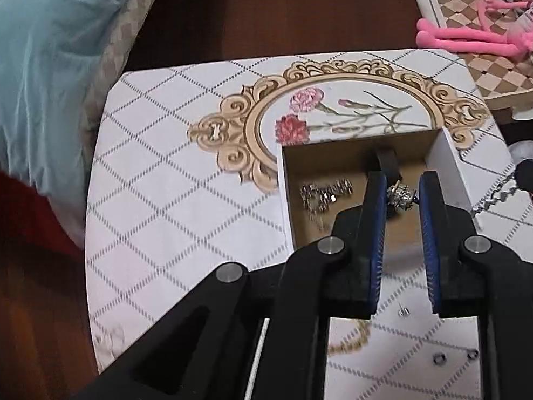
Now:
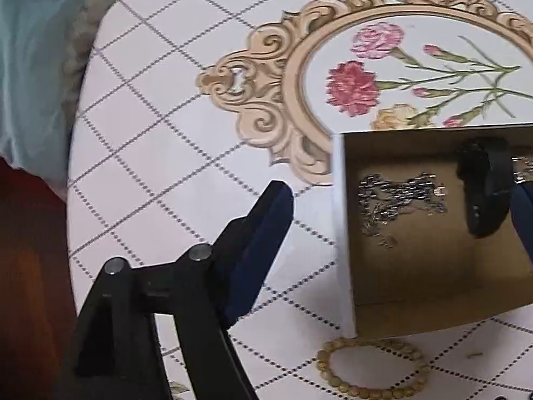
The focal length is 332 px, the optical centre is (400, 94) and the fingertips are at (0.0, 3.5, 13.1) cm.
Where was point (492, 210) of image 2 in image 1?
[390, 201]
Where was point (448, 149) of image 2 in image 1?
[355, 161]
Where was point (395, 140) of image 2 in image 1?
[317, 152]
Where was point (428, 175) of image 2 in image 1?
[345, 181]
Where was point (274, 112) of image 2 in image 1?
[241, 149]
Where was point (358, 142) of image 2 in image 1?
[293, 155]
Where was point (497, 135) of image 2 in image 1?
[385, 144]
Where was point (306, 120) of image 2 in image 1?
[262, 153]
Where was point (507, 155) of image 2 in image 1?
[395, 160]
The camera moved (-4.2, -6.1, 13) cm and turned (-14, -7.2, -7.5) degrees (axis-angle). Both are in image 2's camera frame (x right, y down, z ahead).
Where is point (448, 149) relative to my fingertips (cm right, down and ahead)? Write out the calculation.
Match in image 1: (355, 161)
Lens distortion: small
Without the rotation = (355, 161) rotated by (14, 7.2, 7.5) degrees = (395, 75)
Parallax in y = 75 − 149 = -74 px
Pixels from centre = 75 − 94 = -19 px
Depth = (focal length × move down − pixels from centre × move ahead) ÷ parallax = (332 × (-6.1) − (-19) × 13) ÷ (-74) = (-2025.2 − (-247)) ÷ (-74) = -1778.2 ÷ (-74) = 24.0 cm
Right of the camera ≈ 3.6 cm
Down from the camera ≈ 4.1 cm
Offset = (right, down, depth) − fingertips = (3.6, 4.1, 24.0) − (0.0, 3.5, 13.1) = (3.6, 0.6, 10.9) cm
Between the fingers? no
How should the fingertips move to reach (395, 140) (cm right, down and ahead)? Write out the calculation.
Match in image 1: (317, 152)
Lens distortion: small
Without the rotation = (317, 152) rotated by (14, 7.2, 7.5) degrees = (359, 62)
Parallax in y = 62 − 140 = -78 px
Pixels from centre = 62 − 94 = -32 px
Depth = (focal length × move down − pixels from centre × move ahead) ÷ parallax = (332 × (-6.1) − (-32) × 13) ÷ (-78) = (-2025.2 − (-416)) ÷ (-78) = -1609.2 ÷ (-78) = 20.6 cm
Right of the camera = (x − centre x) × depth ÷ focal length = (395 − 400) × 20.6 ÷ 332 = -0.3 cm
Down from the camera = (y − centre y) × depth ÷ focal length = (140 − 94) × 20.6 ÷ 332 = 2.9 cm
Offset = (right, down, depth) − fingertips = (-0.3, 2.9, 20.6) − (0.0, 3.5, 13.1) = (-0.3, -0.6, 7.5) cm
Between the fingers? no
